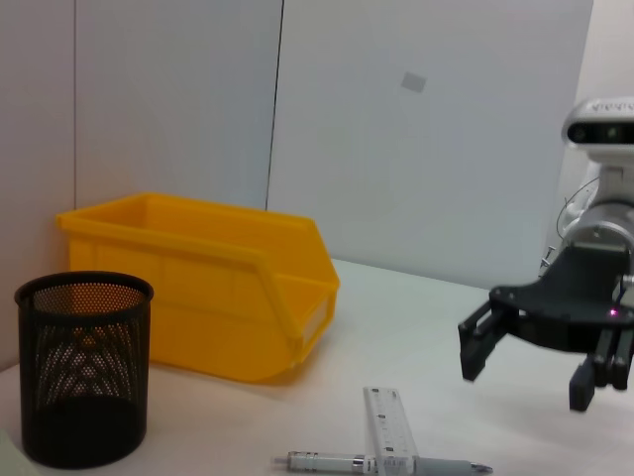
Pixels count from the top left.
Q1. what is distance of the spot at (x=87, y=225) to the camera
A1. Roughly 19.6 inches.

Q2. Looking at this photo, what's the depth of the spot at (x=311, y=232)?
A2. Looks like 22.9 inches.

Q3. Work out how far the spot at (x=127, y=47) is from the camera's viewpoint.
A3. Around 22.6 inches.

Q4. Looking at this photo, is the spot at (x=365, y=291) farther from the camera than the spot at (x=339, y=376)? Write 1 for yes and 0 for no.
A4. 1

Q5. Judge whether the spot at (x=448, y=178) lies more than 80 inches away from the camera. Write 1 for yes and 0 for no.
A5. 0

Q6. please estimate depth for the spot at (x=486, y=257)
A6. Approximately 33.1 inches.

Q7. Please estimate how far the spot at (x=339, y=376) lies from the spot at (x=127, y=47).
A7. Close to 14.4 inches.

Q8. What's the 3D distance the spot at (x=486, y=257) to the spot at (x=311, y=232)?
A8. 14.1 inches

